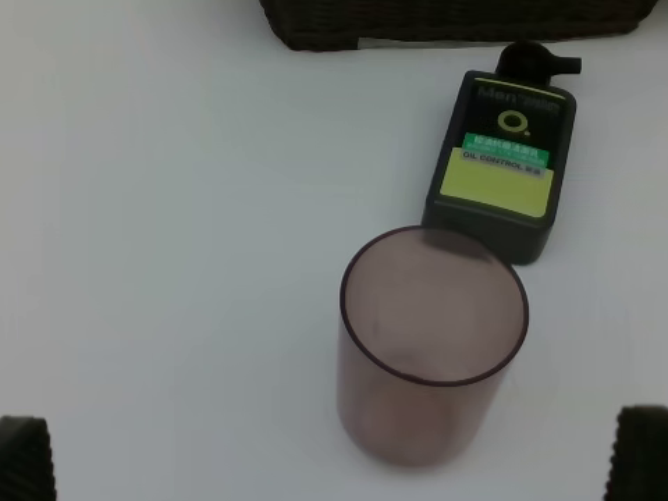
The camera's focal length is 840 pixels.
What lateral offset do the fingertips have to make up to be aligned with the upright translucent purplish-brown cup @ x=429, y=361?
5.4 centimetres to the right to line up with the upright translucent purplish-brown cup @ x=429, y=361.
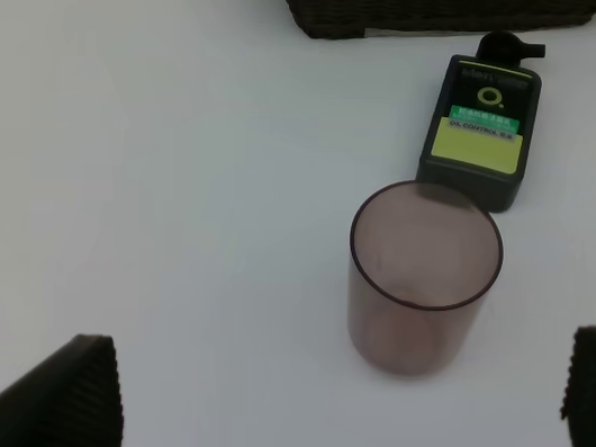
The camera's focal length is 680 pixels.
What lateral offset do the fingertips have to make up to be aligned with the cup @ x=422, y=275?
5.3 centimetres to the right to line up with the cup @ x=422, y=275.
